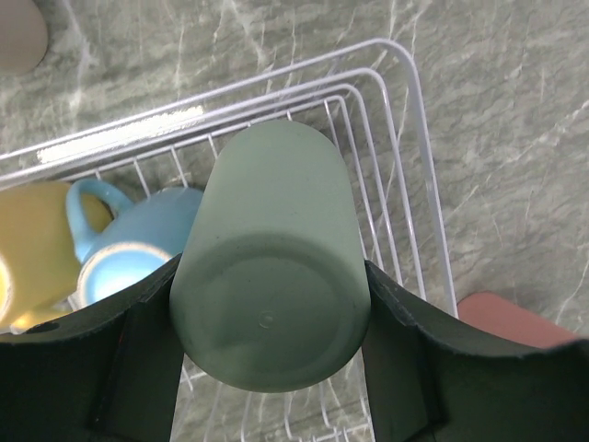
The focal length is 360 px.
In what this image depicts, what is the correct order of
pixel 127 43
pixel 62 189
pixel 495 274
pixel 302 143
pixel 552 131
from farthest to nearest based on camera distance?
pixel 495 274 → pixel 552 131 → pixel 127 43 → pixel 62 189 → pixel 302 143

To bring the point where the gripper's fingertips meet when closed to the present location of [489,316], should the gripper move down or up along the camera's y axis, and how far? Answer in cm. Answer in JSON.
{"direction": "down", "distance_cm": 6.5}

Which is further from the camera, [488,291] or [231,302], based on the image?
[488,291]

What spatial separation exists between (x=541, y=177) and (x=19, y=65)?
43.3 cm

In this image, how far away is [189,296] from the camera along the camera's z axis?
0.100 m

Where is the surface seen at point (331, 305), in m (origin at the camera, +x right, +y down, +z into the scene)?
(0.011, 0.023, 0.102)

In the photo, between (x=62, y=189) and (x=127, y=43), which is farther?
(x=127, y=43)

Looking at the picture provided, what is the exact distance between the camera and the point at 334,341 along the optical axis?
0.348ft

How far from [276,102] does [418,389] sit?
0.830ft

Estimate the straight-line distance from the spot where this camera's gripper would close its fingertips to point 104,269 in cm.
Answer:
9.2

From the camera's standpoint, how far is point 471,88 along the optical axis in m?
0.304

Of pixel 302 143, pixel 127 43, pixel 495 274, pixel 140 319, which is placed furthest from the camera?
pixel 495 274

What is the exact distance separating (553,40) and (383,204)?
0.650 ft

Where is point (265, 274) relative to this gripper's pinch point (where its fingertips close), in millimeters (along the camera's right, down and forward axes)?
(-2, -4, -51)

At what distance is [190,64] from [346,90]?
124 millimetres

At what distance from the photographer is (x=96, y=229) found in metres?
0.251

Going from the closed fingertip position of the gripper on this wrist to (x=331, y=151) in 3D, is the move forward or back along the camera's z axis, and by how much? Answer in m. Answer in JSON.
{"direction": "forward", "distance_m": 0.029}

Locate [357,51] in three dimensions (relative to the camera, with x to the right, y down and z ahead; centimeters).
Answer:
(5.2, -13.8, 28.8)

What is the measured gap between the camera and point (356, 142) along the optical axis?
0.996 ft

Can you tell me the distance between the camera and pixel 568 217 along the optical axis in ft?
1.140

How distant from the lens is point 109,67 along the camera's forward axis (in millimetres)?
267

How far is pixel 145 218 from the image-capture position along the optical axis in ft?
0.658

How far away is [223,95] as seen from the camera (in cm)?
28.1

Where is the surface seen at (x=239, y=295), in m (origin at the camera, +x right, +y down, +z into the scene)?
(-0.015, 0.020, 0.100)

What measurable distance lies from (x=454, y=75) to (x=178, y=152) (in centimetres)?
23.7

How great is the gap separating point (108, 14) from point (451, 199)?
315mm
